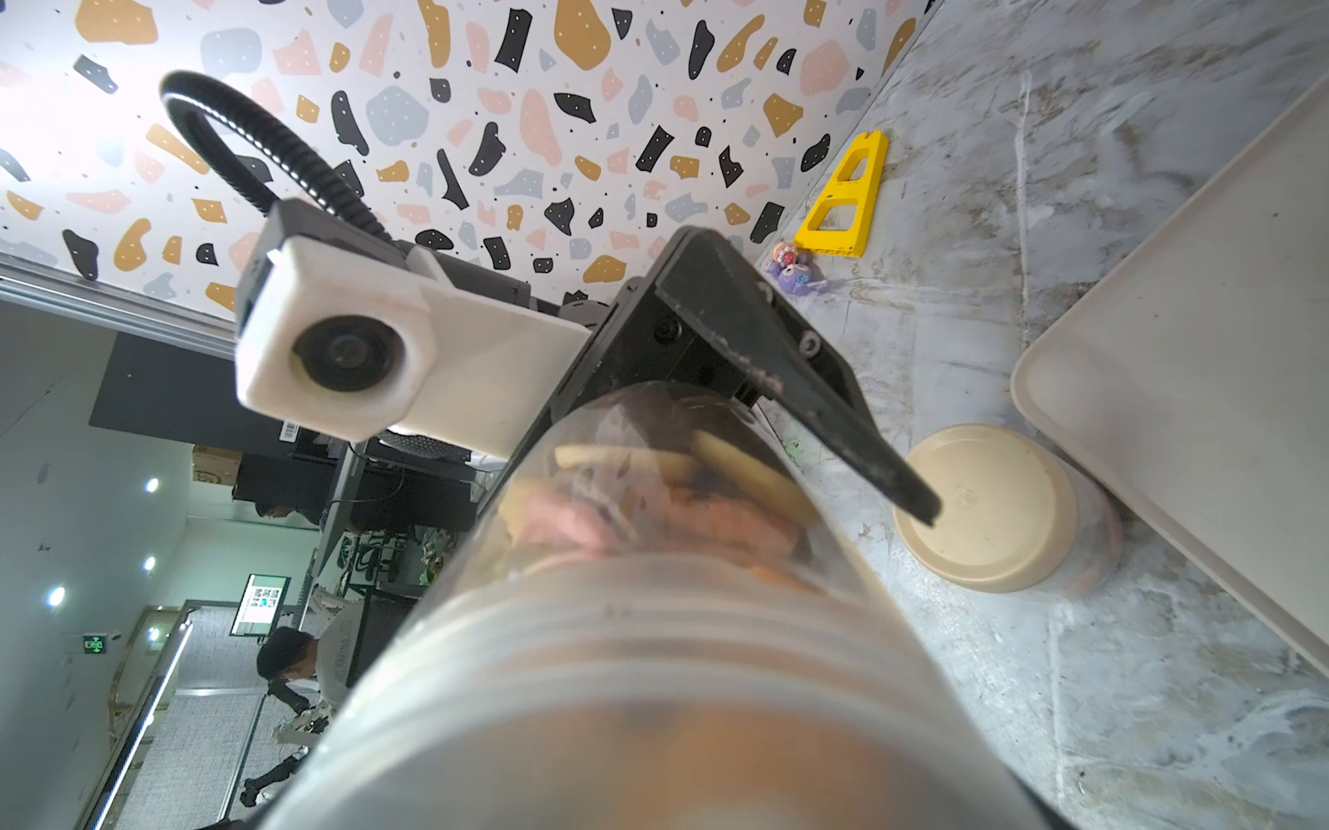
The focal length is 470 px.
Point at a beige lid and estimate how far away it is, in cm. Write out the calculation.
Pixel: (999, 540)
Endpoints: (968, 587), (1008, 430)
Size in the image = √((1008 − 968)² + (587 − 430)²) = 162 px
Real size ≈ 7.9 cm
Distance from the camera = focal length × real size ÷ size in the image = 470 × 7.9 ÷ 162 = 22.9 cm
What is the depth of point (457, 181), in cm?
55.9
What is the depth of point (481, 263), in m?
0.622
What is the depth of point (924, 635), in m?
0.351
